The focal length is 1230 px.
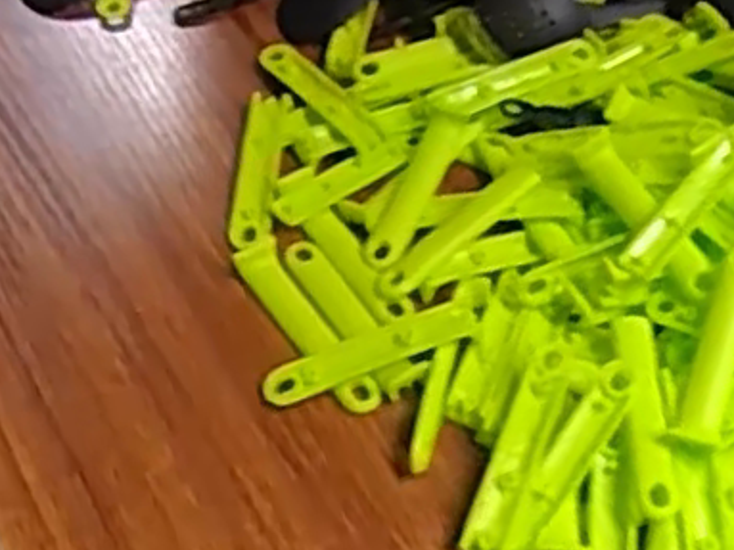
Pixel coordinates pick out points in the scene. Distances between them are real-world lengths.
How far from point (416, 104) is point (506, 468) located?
0.551 feet

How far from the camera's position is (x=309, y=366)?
424 millimetres

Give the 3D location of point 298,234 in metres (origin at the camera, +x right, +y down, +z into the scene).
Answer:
(-0.026, -0.015, 0.463)

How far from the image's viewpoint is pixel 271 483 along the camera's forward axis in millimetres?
408

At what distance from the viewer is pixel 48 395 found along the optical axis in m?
0.426

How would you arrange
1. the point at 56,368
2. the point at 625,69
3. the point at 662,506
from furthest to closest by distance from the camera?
the point at 625,69
the point at 56,368
the point at 662,506

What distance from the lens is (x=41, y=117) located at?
511 millimetres

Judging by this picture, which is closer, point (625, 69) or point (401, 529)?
point (401, 529)

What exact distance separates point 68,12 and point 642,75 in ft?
0.831

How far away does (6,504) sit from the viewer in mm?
399

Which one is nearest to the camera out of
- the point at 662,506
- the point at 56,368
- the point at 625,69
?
the point at 662,506

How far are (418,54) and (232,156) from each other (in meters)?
0.092

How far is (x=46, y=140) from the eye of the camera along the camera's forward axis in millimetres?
503

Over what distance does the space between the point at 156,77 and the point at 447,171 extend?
13.6cm

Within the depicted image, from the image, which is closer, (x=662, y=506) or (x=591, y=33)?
(x=662, y=506)

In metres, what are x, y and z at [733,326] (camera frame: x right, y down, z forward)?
(0.123, 0.017, 0.407)

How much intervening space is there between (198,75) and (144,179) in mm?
64

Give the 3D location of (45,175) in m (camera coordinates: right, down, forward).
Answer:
(-0.126, -0.040, 0.491)

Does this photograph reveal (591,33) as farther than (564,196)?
Yes

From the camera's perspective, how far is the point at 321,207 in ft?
1.545

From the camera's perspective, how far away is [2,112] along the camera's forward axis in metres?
0.509

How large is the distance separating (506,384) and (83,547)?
5.74 inches

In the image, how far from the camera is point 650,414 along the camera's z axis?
0.400m
